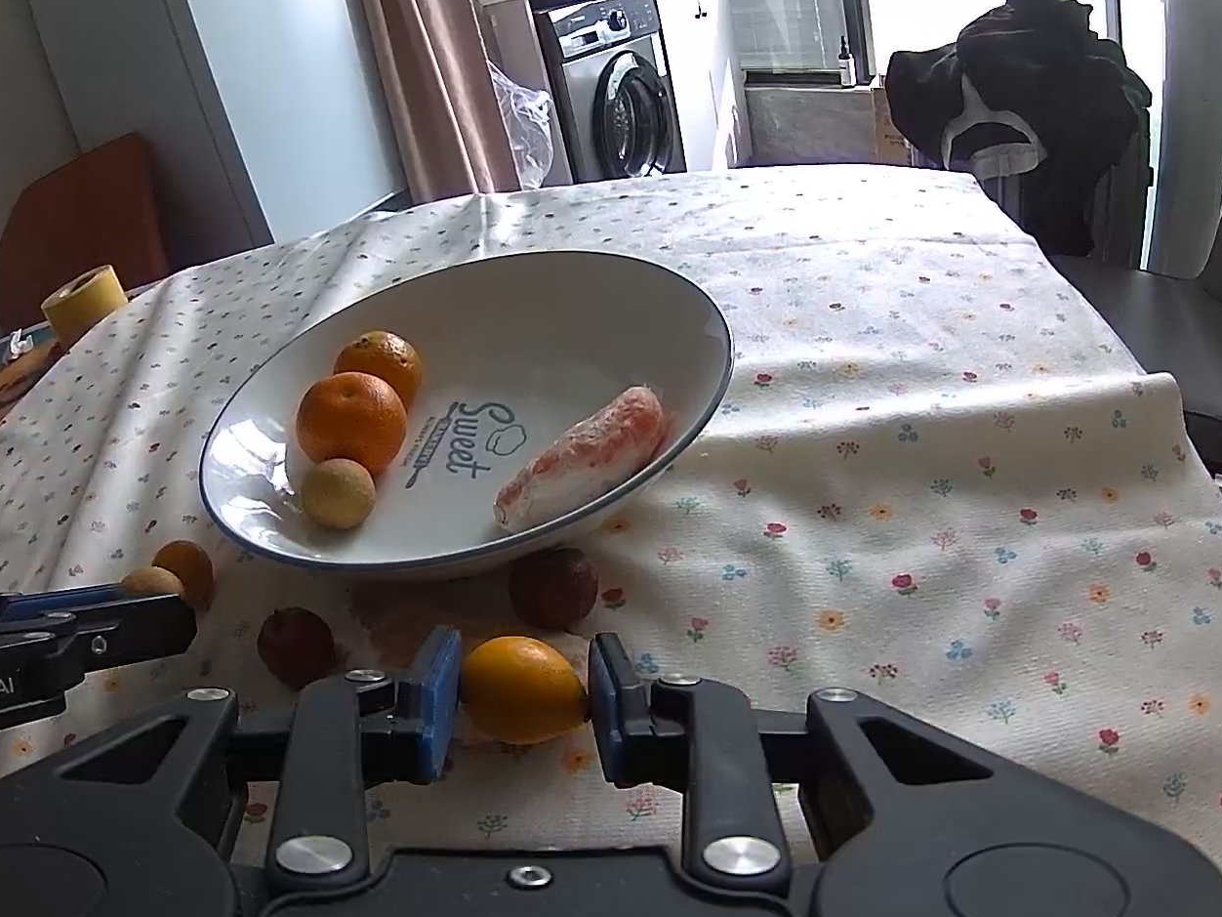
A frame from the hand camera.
Prompt: The plate located at (527, 344) stays put; to reach it, must the small brownish fruit located at (554, 586) move farther from the camera or closer to it?
Response: farther

Prompt: Compared to the small orange fruit located at (348, 414), which way vertically is the small brownish fruit located at (554, 586) in the image, down or up?
Response: down

Prompt: If the robot picked up the small orange fruit located at (348, 414), which horizontal direction would it need to carry it to reach the small brownish fruit located at (554, 586)?
Response: right

Prompt: Is the small orange fruit located at (348, 414) narrow enough for the jaws at an opening of 2 centimetres?
Response: no

Prompt: To head to the small brownish fruit located at (554, 586), should the plate located at (527, 344) move down or up in the image?
Response: down

Prompt: Which direction, right or left, would a robot push the peeled pomelo segment to get it to the small orange fruit located at (348, 414)?
Response: left

Prompt: How far should the plate located at (527, 344) move left/right, up/down and forward/back, in the camera's frame, to reach where the peeled pomelo segment located at (597, 454) is? A rough figure will do.
Response: right 2 centimetres / down 5 centimetres / back 10 centimetres

